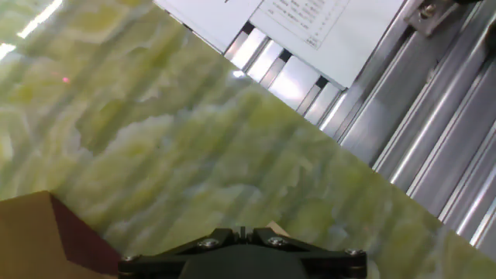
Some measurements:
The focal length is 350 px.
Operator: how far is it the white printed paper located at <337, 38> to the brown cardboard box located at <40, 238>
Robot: About 27.7 cm
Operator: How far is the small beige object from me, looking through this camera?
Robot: About 30.0 cm
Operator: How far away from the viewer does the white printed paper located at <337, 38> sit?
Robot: About 31.8 cm
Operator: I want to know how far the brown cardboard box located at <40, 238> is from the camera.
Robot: About 21.7 cm
